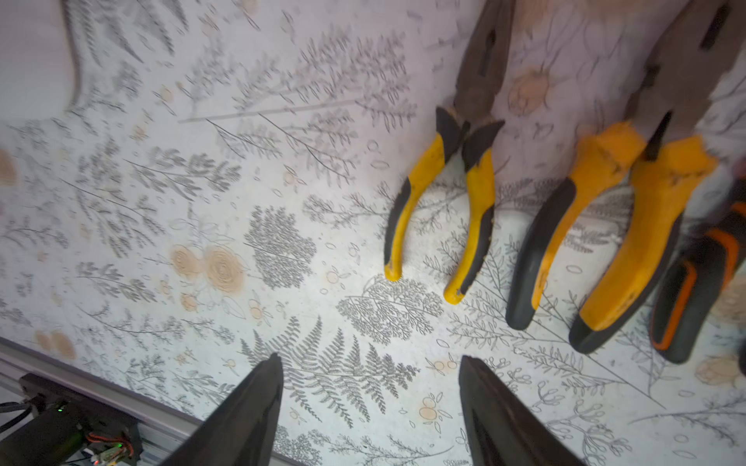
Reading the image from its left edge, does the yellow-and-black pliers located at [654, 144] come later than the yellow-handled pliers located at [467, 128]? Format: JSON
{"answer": "yes"}
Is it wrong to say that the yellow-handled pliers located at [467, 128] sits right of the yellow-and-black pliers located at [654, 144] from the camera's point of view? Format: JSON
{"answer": "yes"}
